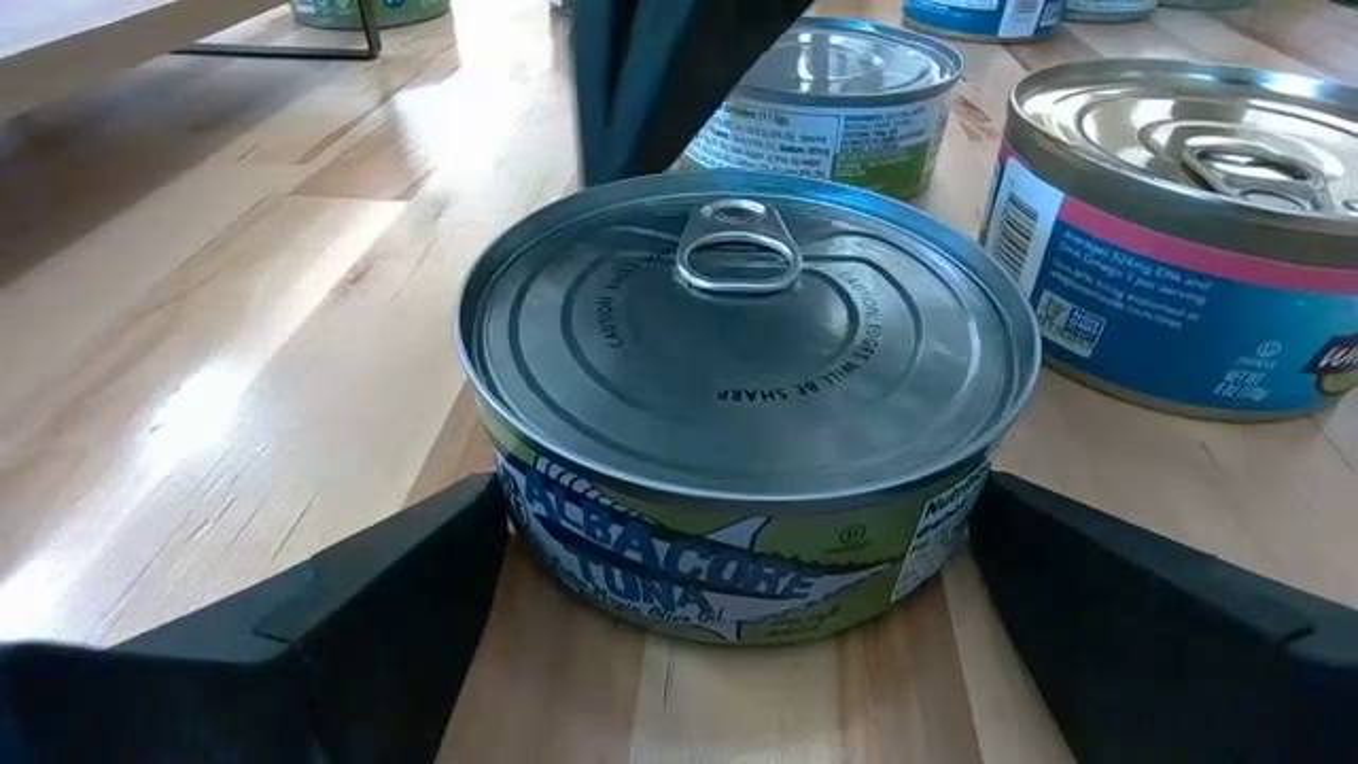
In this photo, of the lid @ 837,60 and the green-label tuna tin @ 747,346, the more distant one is the lid.
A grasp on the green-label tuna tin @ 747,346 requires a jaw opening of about 0.067m.
